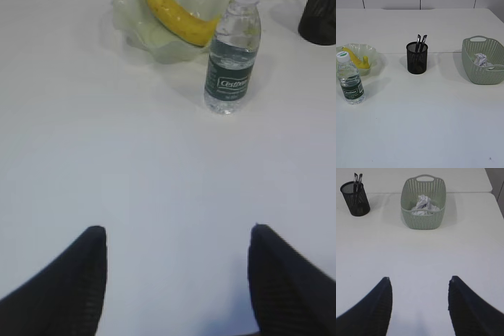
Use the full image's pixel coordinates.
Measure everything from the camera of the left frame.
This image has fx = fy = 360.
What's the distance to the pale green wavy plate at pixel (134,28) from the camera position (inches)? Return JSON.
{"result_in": 24.1}

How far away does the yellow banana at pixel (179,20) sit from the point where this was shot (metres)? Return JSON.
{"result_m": 0.596}

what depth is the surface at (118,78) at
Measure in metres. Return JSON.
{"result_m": 0.551}

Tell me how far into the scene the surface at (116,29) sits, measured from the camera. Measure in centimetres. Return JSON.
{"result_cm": 62.4}

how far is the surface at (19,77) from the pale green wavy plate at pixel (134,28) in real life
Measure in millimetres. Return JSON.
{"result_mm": 207}

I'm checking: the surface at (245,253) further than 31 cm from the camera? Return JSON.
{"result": true}

